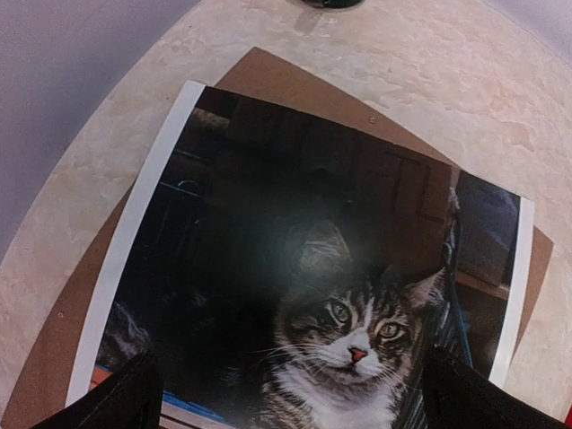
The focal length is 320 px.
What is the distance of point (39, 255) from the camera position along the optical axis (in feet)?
0.64

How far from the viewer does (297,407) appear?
0.568ft

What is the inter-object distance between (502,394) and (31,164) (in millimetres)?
325

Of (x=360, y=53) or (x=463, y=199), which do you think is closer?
(x=463, y=199)

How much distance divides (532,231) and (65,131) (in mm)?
407

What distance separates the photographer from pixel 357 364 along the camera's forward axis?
180 mm

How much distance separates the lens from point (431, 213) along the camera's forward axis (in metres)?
0.21

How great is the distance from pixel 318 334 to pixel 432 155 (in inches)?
5.96

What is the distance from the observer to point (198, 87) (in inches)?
9.01

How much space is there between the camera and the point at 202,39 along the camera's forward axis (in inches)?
9.72

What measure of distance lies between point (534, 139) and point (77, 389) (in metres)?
0.44

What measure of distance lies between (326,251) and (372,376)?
87 mm

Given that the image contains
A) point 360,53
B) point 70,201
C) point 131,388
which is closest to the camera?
point 131,388

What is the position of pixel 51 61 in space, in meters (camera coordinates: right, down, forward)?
(-0.188, -0.123, 0.185)

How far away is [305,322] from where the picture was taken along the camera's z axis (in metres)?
0.19

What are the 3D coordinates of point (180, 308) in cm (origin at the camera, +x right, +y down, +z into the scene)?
(-6.7, 5.9, 18.8)

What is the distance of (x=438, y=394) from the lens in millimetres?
80

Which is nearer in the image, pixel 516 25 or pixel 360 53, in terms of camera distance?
pixel 360 53

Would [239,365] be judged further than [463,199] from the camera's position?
No

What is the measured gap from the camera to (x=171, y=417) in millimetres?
168

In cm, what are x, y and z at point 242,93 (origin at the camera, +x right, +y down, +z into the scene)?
(-3.3, -9.2, 22.8)

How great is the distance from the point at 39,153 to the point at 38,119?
0.03 m

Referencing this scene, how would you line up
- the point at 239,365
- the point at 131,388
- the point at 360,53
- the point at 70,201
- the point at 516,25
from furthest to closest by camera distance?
the point at 516,25 > the point at 360,53 > the point at 70,201 > the point at 239,365 > the point at 131,388
